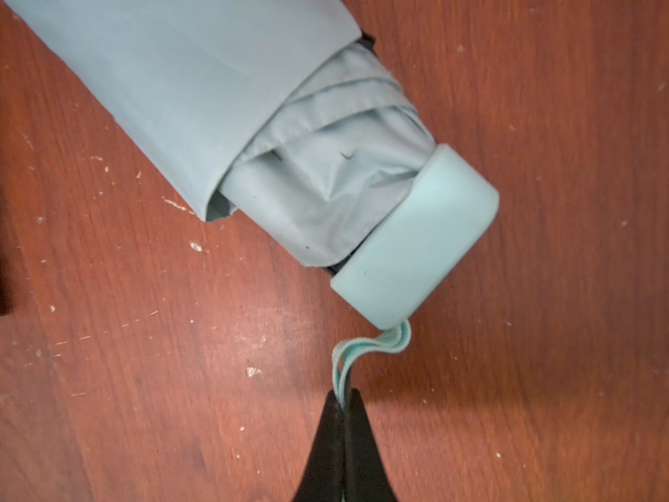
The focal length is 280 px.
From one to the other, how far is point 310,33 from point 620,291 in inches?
5.20

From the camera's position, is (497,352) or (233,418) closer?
(497,352)

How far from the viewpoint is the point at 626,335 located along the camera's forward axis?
0.099m

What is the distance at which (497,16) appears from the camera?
0.091 metres

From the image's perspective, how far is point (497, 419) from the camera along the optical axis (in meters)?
0.111

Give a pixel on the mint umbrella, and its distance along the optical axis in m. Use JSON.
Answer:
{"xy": [340, 190], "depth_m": 0.076}

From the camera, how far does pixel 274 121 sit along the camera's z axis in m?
0.074

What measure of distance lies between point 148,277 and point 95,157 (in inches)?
1.98

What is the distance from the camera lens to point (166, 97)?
0.263ft

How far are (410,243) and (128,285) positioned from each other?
0.123 meters

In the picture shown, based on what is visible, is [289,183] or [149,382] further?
[149,382]

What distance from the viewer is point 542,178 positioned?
0.096 metres

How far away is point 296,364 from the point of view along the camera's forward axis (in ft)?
0.396

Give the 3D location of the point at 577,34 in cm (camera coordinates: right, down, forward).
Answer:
(8.1, -6.7, 8.8)

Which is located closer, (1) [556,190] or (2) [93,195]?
(1) [556,190]

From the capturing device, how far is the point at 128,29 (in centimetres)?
7.9

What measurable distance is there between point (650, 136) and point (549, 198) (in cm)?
3.7

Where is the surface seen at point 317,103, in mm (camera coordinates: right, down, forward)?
(-4, -36, 74)

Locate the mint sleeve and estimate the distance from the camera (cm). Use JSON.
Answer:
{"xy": [184, 87], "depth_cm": 7.9}
